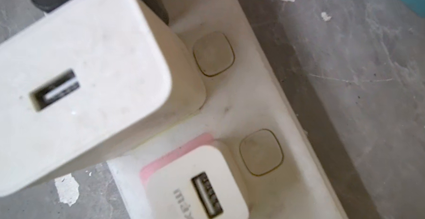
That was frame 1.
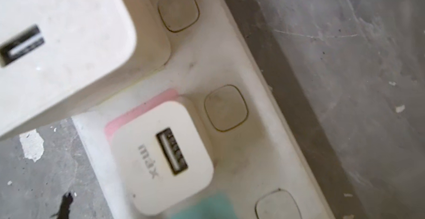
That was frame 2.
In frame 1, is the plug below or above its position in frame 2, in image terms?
below
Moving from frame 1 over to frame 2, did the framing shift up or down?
down
